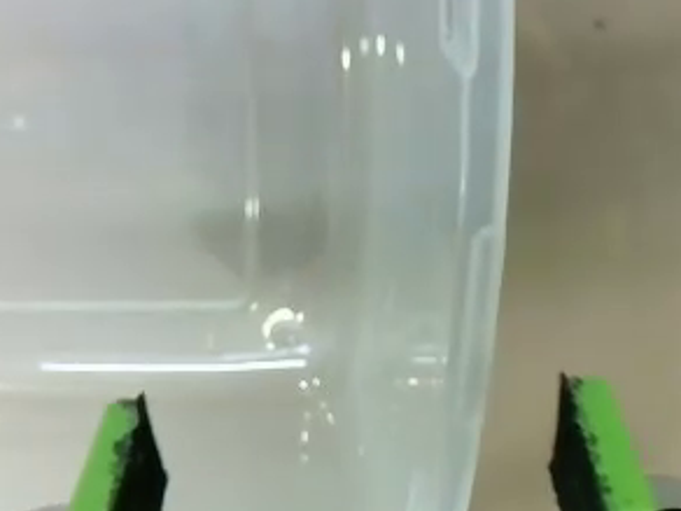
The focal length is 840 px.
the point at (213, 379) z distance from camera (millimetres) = 245
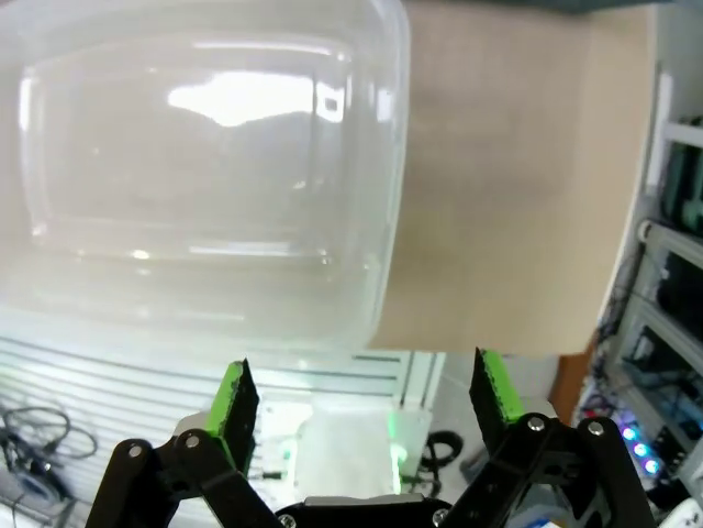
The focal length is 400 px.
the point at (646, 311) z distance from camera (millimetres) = 1135
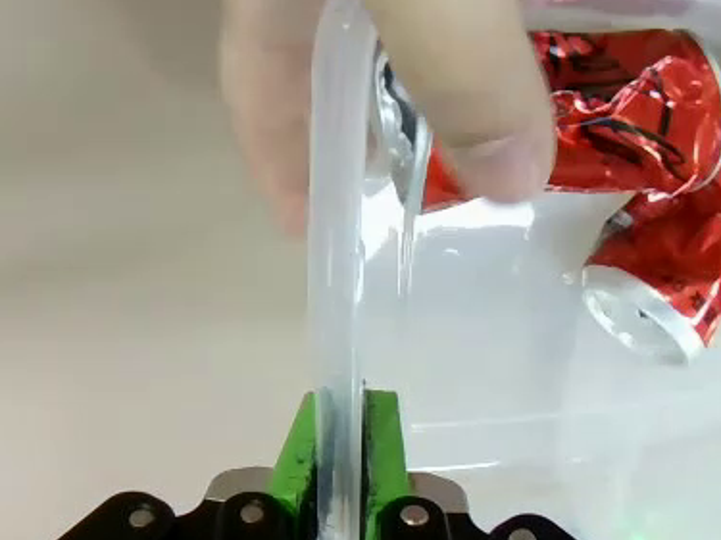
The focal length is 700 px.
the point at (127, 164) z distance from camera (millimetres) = 302
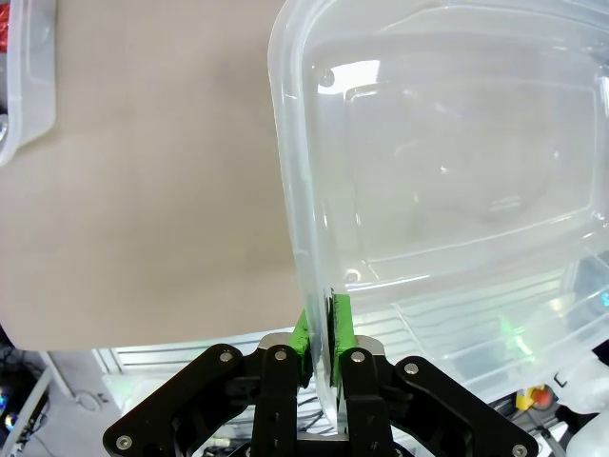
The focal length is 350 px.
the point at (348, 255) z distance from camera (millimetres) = 295
